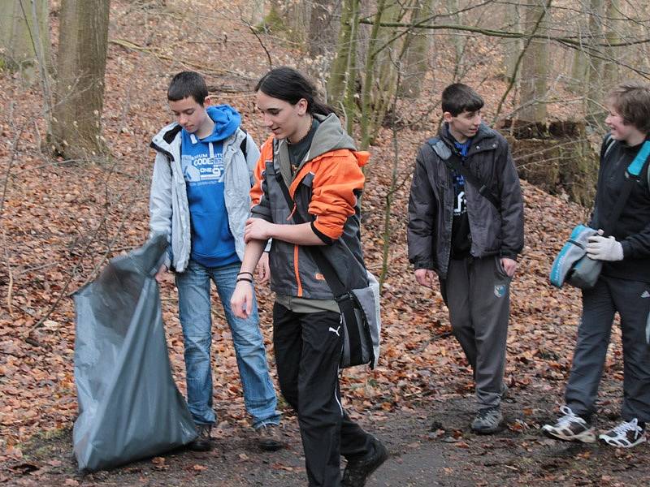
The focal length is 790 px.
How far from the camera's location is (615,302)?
4543mm

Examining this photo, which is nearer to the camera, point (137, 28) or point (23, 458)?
point (23, 458)

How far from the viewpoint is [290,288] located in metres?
3.54

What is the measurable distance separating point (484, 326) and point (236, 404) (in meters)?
1.86

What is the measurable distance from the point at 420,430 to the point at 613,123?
223 centimetres

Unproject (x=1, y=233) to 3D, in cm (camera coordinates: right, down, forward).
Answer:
(-333, -10, 813)

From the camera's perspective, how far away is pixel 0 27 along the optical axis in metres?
15.8

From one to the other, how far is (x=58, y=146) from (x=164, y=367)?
7926 mm

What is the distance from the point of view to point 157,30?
17.6m

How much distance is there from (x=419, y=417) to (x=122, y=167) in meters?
6.20

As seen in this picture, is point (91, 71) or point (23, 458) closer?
point (23, 458)

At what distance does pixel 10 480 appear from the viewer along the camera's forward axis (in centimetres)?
401

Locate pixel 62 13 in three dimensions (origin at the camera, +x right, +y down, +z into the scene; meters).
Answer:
(-3.83, -3.37, 11.57)

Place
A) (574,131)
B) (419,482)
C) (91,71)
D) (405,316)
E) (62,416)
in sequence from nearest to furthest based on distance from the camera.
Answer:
(419,482) < (62,416) < (405,316) < (91,71) < (574,131)

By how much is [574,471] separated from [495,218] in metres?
1.51

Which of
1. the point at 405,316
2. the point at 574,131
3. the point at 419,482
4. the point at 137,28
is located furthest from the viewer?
the point at 137,28

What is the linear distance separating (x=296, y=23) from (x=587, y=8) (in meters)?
8.07

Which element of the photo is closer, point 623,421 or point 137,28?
point 623,421

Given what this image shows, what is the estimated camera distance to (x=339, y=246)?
355 centimetres

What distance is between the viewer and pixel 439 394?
5926 millimetres

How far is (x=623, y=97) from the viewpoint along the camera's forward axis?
4.31 meters

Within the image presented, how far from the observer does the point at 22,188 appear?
10.2 meters

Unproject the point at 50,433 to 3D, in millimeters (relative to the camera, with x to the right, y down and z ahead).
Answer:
(-1605, 1115, 4629)
